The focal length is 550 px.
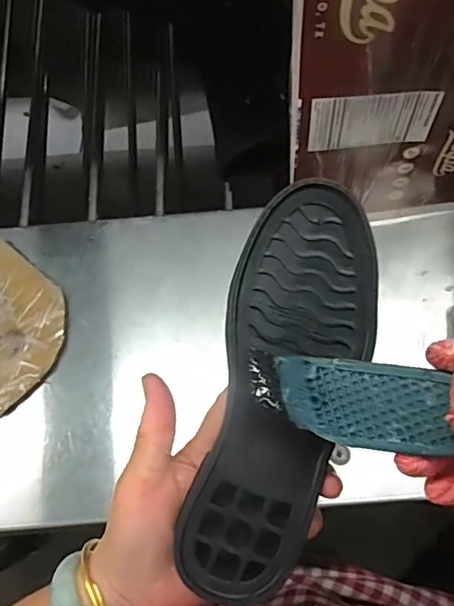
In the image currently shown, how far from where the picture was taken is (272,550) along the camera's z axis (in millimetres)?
264

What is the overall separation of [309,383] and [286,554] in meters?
0.09

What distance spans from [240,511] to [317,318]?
103 millimetres

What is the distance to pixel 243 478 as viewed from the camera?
0.26 metres

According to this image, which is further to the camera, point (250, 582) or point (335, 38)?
point (335, 38)

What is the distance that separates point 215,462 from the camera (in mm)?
261

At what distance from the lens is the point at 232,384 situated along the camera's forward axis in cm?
26.8

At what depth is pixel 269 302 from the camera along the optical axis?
279mm

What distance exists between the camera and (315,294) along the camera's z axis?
28.3 cm

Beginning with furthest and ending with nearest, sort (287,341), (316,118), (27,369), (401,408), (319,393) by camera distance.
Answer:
(27,369), (316,118), (287,341), (319,393), (401,408)

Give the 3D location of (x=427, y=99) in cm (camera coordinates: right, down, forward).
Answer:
(12.3, -12.5, 33.5)

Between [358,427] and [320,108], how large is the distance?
0.674ft

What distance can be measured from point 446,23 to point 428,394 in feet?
0.67

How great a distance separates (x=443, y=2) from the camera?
0.28m

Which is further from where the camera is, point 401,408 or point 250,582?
point 250,582

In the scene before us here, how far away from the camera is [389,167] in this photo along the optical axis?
1.294ft

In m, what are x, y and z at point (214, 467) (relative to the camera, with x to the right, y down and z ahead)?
(-0.006, 0.079, 0.261)

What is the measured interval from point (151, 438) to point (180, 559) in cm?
5.8

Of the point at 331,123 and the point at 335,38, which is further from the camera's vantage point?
the point at 331,123

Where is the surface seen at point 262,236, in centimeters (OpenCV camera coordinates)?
(1.8, -3.3, 27.7)

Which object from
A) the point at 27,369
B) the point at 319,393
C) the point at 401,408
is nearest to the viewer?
the point at 401,408

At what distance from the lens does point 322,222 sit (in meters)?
0.28

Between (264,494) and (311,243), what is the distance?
12.8 centimetres
